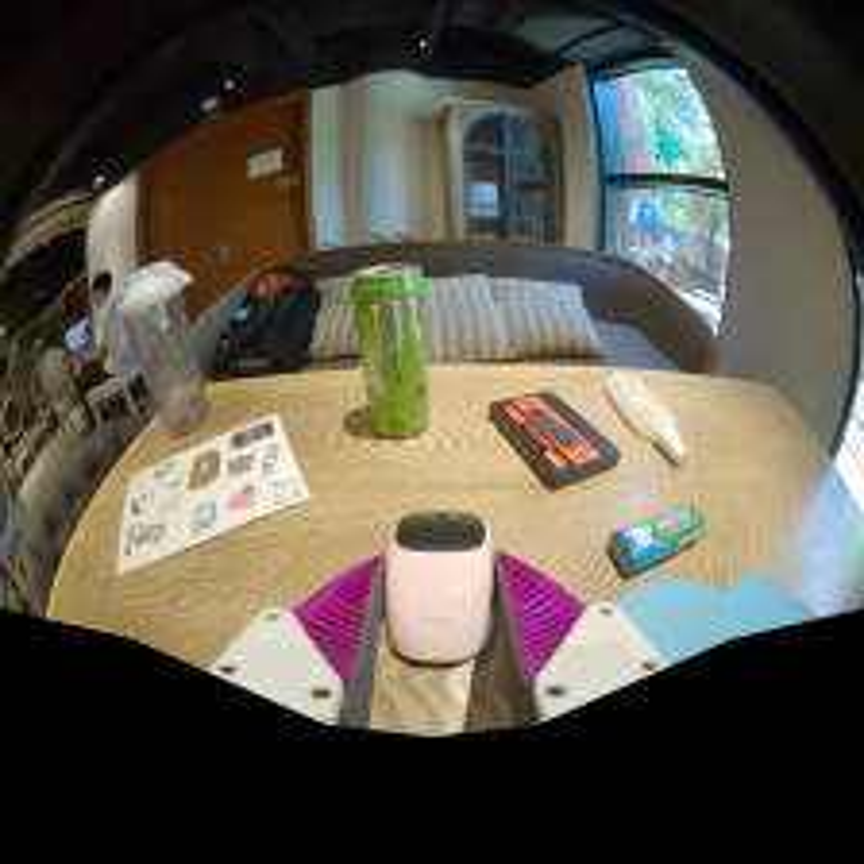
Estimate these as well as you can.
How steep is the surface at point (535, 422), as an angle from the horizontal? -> 1°.
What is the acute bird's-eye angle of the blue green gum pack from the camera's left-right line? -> 7°.
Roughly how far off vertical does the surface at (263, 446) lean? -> 89°.
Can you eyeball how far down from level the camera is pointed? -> 36°.
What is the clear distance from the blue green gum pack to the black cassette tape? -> 2.6 in.
